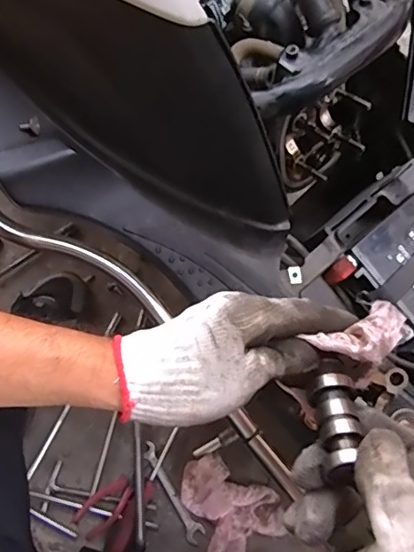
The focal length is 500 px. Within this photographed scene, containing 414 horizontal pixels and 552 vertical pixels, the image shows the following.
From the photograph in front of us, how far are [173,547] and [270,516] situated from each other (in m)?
0.144

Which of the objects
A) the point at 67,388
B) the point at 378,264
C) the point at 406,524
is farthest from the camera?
the point at 378,264

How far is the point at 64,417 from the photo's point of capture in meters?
0.737

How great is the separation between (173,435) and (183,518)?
0.370 ft

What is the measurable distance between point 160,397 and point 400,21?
345mm

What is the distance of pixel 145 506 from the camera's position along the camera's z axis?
0.693 meters

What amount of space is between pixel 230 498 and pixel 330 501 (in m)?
0.449

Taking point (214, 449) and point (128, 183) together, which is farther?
point (214, 449)

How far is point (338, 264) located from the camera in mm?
512

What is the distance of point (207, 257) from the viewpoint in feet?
1.509

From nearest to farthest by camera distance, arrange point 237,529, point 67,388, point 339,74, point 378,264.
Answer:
1. point 67,388
2. point 339,74
3. point 378,264
4. point 237,529

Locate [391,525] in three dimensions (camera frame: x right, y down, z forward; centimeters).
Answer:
(9.0, 12.3, 25.4)

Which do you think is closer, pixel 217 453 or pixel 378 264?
pixel 378 264

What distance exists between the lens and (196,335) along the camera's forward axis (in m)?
0.296

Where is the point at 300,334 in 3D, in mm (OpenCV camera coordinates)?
(58, 36, 319)

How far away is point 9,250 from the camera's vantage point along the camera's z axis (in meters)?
0.836

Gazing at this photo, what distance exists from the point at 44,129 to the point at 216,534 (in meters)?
0.578

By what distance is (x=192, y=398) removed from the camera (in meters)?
0.293

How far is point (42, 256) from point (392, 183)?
0.557 m

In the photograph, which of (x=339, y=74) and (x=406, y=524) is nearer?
(x=406, y=524)

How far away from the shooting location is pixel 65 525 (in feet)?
2.276

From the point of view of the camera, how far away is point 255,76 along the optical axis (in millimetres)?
375

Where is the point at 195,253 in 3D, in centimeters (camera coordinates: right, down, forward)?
(-1.2, -2.1, 45.6)
